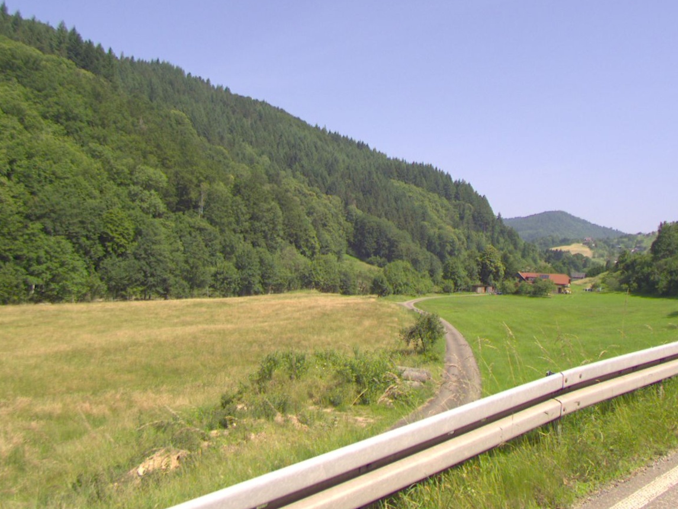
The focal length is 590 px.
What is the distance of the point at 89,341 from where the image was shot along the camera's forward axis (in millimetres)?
57445

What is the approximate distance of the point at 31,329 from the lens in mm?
70336

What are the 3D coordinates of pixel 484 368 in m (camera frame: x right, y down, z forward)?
(12.15, 9.16, 49.96)

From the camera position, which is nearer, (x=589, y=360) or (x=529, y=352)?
(x=589, y=360)

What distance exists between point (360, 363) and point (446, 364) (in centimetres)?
2202

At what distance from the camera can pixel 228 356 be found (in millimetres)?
55309

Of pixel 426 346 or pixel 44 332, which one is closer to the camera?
pixel 426 346

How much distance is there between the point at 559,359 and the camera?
54.9m

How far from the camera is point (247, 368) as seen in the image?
52.1 metres

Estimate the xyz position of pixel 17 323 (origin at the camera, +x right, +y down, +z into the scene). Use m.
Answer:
(-42.28, 8.70, 75.57)

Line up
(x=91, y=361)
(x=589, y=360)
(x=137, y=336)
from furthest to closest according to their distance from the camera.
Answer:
1. (x=137, y=336)
2. (x=589, y=360)
3. (x=91, y=361)

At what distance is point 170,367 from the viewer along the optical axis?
48.5 meters

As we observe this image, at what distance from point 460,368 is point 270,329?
28.4 metres

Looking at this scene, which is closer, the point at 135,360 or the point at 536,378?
the point at 536,378

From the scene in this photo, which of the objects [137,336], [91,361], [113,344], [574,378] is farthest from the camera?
[137,336]

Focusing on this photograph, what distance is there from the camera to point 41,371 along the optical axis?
43198 millimetres

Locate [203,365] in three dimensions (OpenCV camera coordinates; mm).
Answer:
(-11953, 9430, 51244)

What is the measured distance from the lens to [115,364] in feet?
155

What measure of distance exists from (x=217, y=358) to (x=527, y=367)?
27.2 m

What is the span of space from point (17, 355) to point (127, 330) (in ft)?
70.7

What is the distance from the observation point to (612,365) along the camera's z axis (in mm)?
45448

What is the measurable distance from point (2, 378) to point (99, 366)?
747 centimetres

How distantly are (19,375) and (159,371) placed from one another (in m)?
10.2
